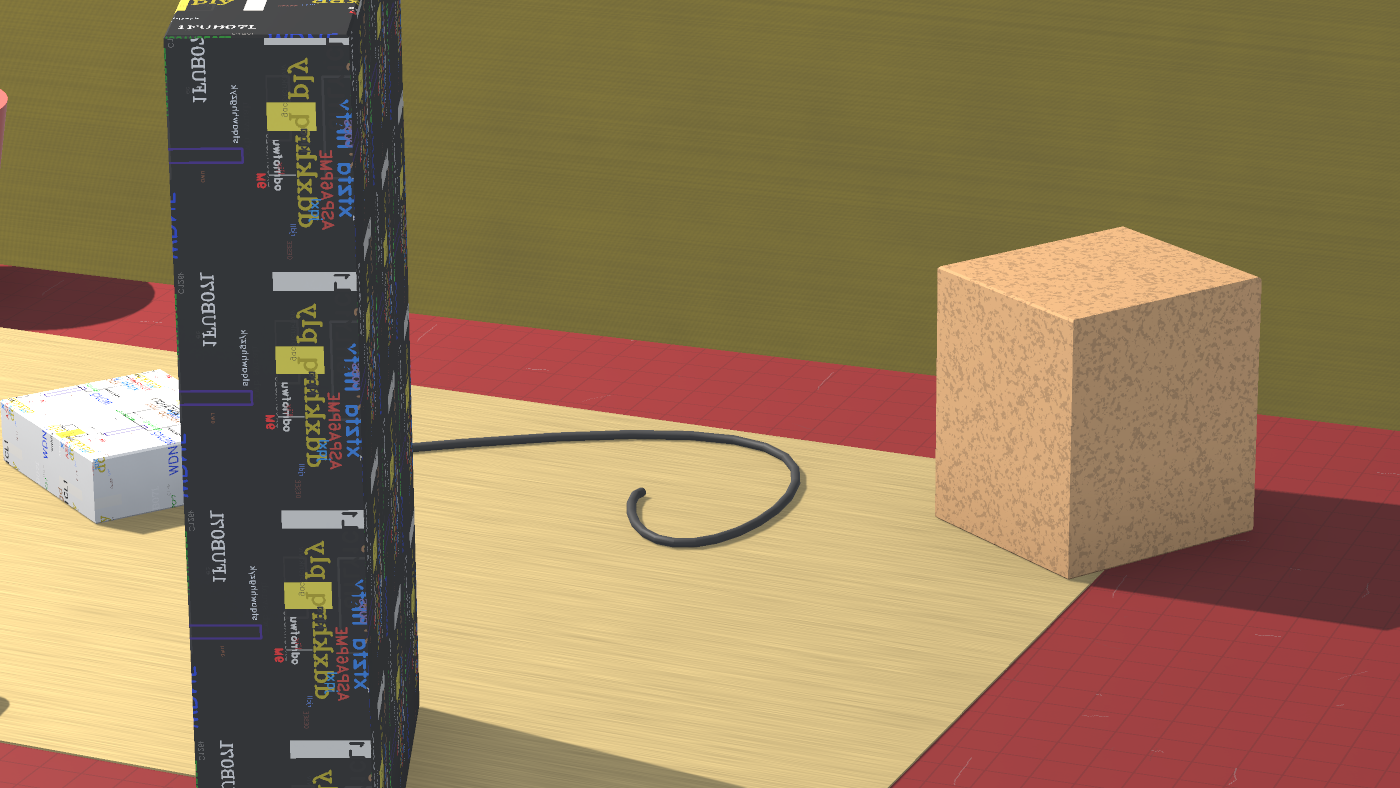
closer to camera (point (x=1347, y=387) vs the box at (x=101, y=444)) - the box at (x=101, y=444)
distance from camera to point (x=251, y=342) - 1.4 m
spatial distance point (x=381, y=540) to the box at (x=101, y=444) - 0.4 m
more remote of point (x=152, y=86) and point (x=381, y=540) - point (x=152, y=86)
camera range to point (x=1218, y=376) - 1.7 m
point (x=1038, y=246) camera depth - 1.8 m
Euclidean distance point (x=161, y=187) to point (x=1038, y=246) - 0.7 m
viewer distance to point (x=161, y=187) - 2.3 m
